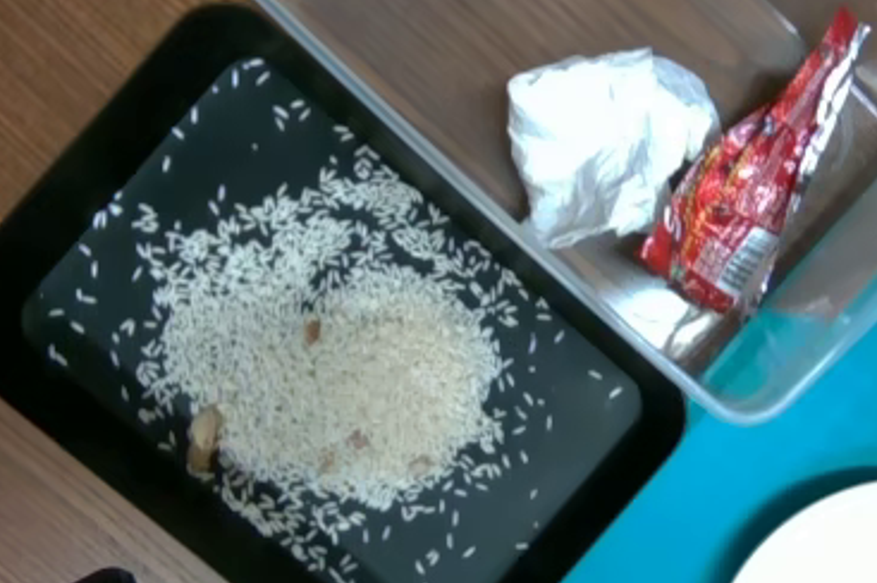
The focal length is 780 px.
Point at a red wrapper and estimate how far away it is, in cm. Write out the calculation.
Location: (713, 242)
Edge pixels: (687, 296), (850, 12)
Apparent size = sqrt((850 - 687)^2 + (296 - 12)^2) = 327 px
Actual size ≈ 13.5 cm
Depth = focal length * actual size / apparent size = 780 * 13.5 / 327 = 32.2 cm
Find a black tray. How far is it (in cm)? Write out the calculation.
Location: (22, 278)
Edge pixels: (67, 152), (559, 577)
Apparent size = sqrt((559 - 67)^2 + (577 - 152)^2) = 650 px
Actual size ≈ 27.8 cm
Depth = focal length * actual size / apparent size = 780 * 27.8 / 650 = 33.4 cm
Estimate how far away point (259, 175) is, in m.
0.35
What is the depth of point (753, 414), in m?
0.27
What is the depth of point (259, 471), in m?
0.36
